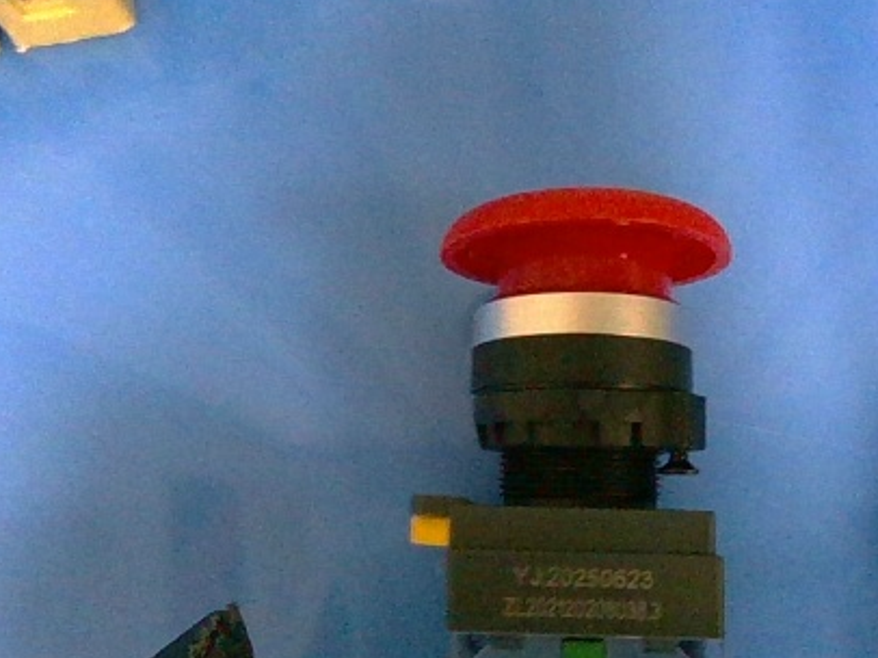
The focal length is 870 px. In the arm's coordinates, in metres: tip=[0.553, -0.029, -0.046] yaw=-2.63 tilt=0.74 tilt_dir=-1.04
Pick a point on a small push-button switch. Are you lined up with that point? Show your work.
Small push-button switch: pixel (584, 449)
Where the gripper would land, going straight down: (583, 618)
Error right in the picture ≈ 0.000 m
Error up in the picture ≈ 0.020 m
Picture right, in the arm's axes = (cos(yaw), sin(yaw)) = (cos(-2.63), sin(-2.63)) = (-0.872, -0.490)
Picture up, in the arm's axes = (-sin(yaw), cos(yaw)) = (0.490, -0.872)
Move = error right × picture right + error up × picture up = 0.000 × (-0.872, -0.490) + 0.020 × (0.490, -0.872) = (0.010, -0.017) m
Target = tip + move = (0.553, -0.029) + (0.010, -0.017) = (0.563, -0.046) m
Length of the move = √(0.010² + (-0.017)²) = 0.01972 m
Lined up (within 0.02 m)? 0.01972 < 0.02, so yes
